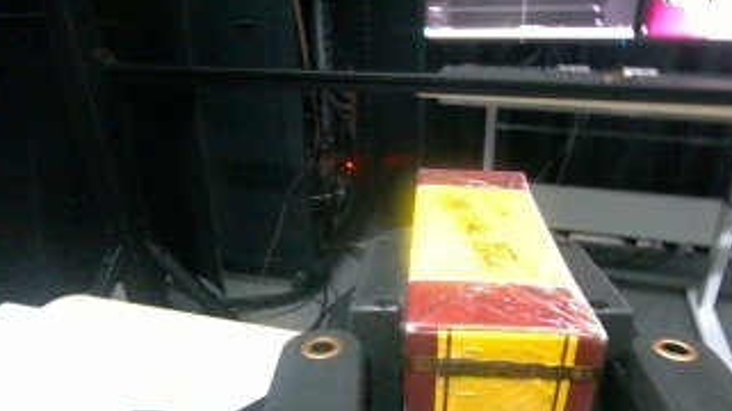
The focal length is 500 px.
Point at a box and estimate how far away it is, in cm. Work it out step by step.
Pixel: (500, 352)
Edges: (404, 345), (605, 345)
Apparent size = 605 - 404 = 201 px
Physical size ~ 2.8 cm
Depth = focal length * physical size / apparent size = 500 * 2.8 / 201 = 7.0 cm
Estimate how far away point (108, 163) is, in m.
1.33
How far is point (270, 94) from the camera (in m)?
1.49
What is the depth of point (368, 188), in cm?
220.0
